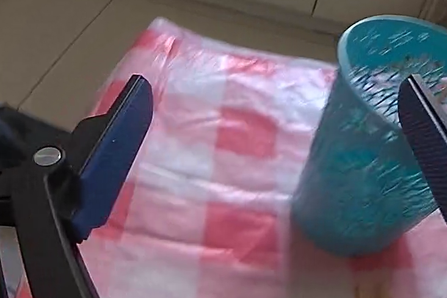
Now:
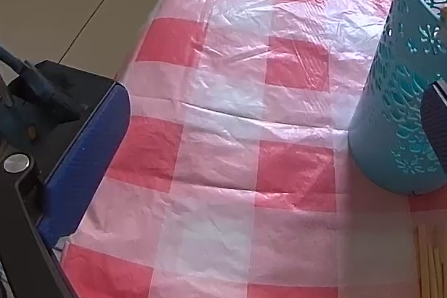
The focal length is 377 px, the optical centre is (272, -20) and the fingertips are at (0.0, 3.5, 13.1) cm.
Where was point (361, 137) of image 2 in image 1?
[302, 203]
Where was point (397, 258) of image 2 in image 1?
out of view
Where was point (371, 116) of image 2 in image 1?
[313, 184]
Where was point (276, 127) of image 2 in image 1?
[223, 189]
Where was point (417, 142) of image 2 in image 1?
[355, 208]
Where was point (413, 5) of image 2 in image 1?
[353, 87]
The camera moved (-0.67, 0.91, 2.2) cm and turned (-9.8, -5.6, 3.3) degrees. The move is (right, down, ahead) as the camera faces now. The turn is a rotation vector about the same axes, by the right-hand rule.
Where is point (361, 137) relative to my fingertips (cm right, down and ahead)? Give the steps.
In image 1: (302, 203)
Lens distortion: too large to triangulate
Depth by eye ≈ 24.4 cm
Right of the camera ≈ 6.2 cm
Down from the camera ≈ 11.0 cm
Offset = (right, down, depth) - fingertips = (6.2, 11.0, 24.4) - (0.0, 3.5, 13.1) = (6.2, 7.5, 11.3) cm
Between the fingers? no
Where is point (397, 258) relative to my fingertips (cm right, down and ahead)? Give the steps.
In image 1: out of view, so can't triangulate
Depth by eye ≈ 19.2 cm
Right of the camera ≈ 8.4 cm
Down from the camera ≈ 18.7 cm
Offset = (right, down, depth) - fingertips = (8.4, 18.7, 19.2) - (0.0, 3.5, 13.1) = (8.4, 15.2, 6.1) cm
Between the fingers? no
